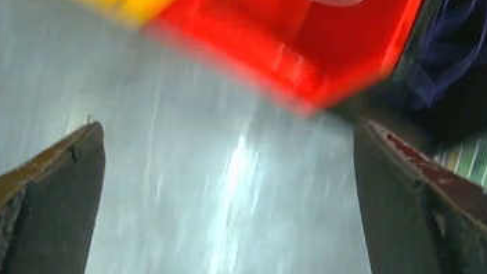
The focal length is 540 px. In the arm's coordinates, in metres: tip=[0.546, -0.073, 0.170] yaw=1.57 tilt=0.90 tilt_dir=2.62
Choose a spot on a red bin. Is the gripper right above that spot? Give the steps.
Red bin: at (307, 4)
Spot straight below the gripper: (72, 72)
Gap right in the image ≈ 0.149 m
Gap up in the image ≈ 0.033 m
Image right, in the arm's axes = (cos(yaw), sin(yaw)) = (cos(1.57), sin(1.57)) = (0.001, 1.000)
Image up, in the arm's axes = (-sin(yaw), cos(yaw)) = (-1.000, 0.001)
Move = gap right * image right + gap up * image up = 0.149 * (0.001, 1.000) + 0.033 * (-1.000, 0.001) = (-0.033, 0.149) m
Target = tip + move = (0.546, -0.073) + (-0.033, 0.149) = (0.513, 0.076) m
Length of the move = sqrt((-0.033)^2 + 0.149^2) = 0.153 m
Lined up (within 0.02 m)? 0.153 >= 0.02, so no
